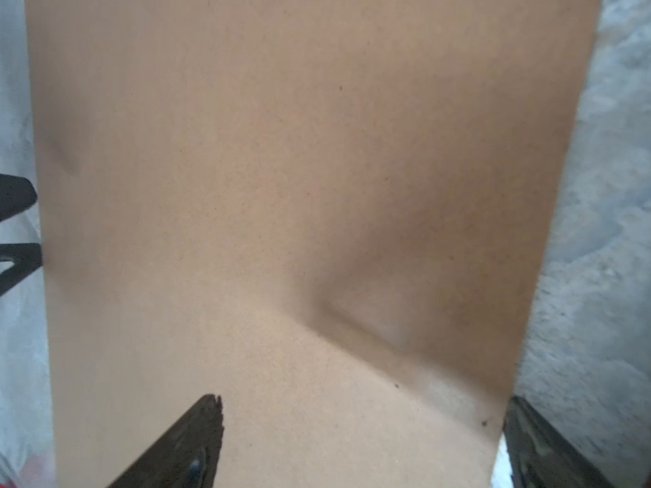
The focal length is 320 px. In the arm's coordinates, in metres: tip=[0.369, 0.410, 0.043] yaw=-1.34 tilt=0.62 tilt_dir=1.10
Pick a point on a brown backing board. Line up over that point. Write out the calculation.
Brown backing board: at (304, 102)
Where the gripper would land: (390, 380)
Gap right in the image ≈ -0.034 m
Gap up in the image ≈ 0.093 m
Image right, in the arm's axes = (cos(yaw), sin(yaw)) = (cos(-1.34), sin(-1.34)) = (0.229, -0.973)
Image up, in the arm's axes = (-sin(yaw), cos(yaw)) = (0.973, 0.229)
Move = gap right * image right + gap up * image up = -0.034 * (0.229, -0.973) + 0.093 * (0.973, 0.229) = (0.083, 0.054) m
New position = tip + move = (0.369, 0.410) + (0.083, 0.054) = (0.452, 0.464) m
Distance to move = sqrt(0.083^2 + 0.054^2) = 0.099 m
Lined up before moving (within 0.02 m)? 0.099 >= 0.02, so no
